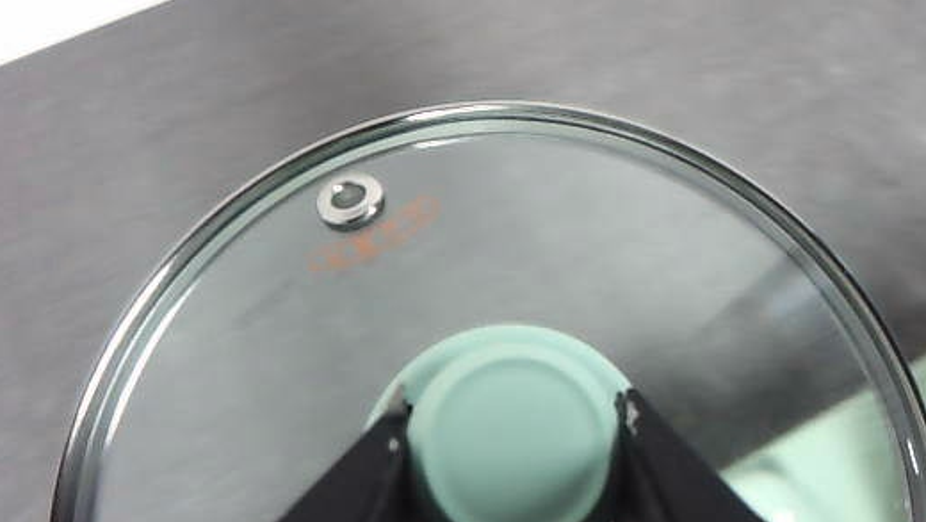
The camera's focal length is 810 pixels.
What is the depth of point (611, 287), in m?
0.378
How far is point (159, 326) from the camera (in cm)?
15.8
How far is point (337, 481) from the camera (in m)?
0.094
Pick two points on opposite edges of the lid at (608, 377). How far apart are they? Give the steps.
True size ≈ 15.4 cm
Edge pixels: (93, 377), (907, 377)
Apparent size = 907 − 93 = 814 px
